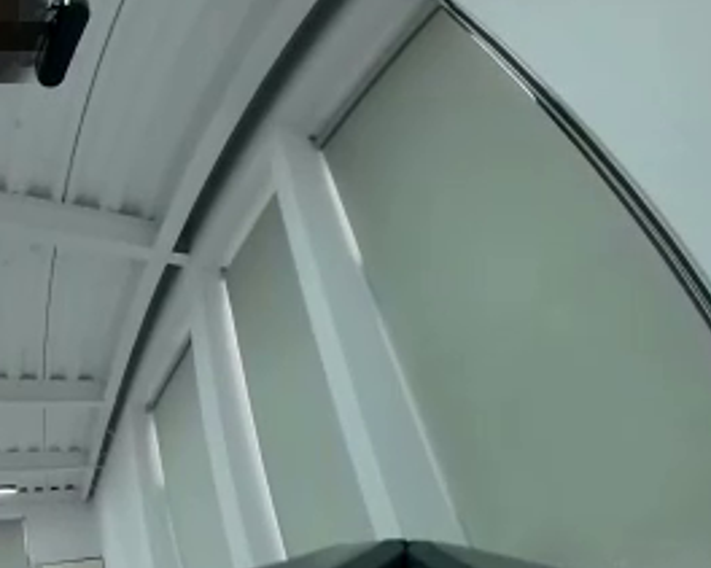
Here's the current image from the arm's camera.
Where along the depth axis is the surface at (98,485), counting from the camera, in centimetres?
420.8 centimetres
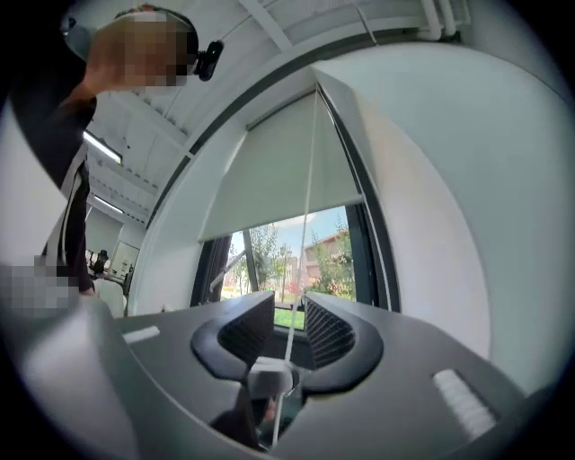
Where along the depth axis is the surface at (281,330), counting from the camera, in centimetres?
30.1 centimetres
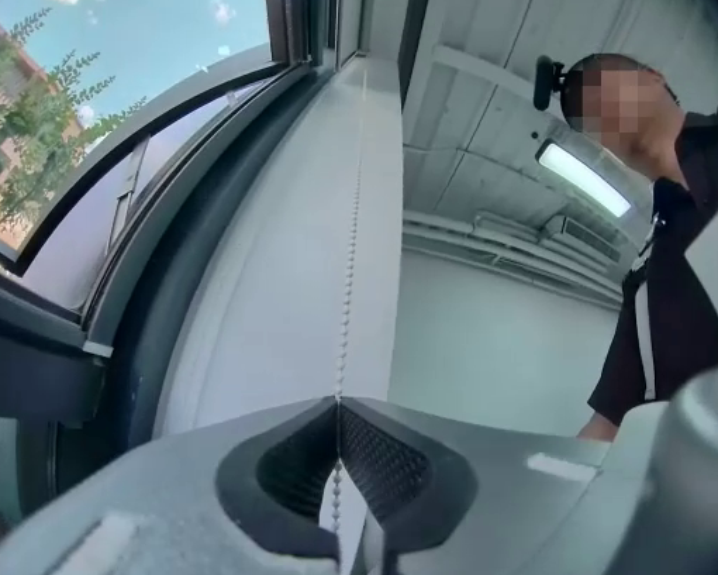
Where along the depth axis is the surface at (466,344), counting from the camera, in centimetres?
186.8 centimetres
